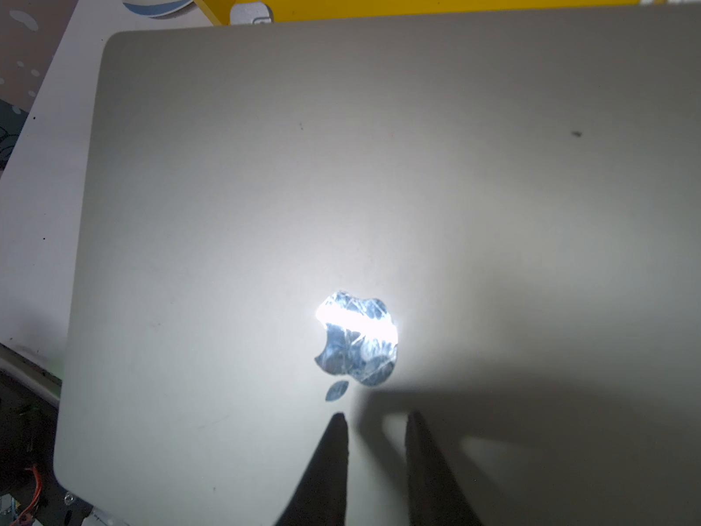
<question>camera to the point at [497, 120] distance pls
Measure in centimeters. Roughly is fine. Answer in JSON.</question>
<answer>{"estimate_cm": 9}</answer>
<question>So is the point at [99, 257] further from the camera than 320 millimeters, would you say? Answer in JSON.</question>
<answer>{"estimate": false}</answer>
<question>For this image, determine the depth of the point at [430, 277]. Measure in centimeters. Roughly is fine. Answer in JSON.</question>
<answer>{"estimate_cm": 10}</answer>
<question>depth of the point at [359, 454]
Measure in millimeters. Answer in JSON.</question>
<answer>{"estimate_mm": 104}</answer>
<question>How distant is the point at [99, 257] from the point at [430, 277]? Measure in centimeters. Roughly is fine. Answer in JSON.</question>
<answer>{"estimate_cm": 15}</answer>
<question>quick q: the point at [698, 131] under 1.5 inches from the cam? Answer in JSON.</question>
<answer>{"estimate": false}</answer>
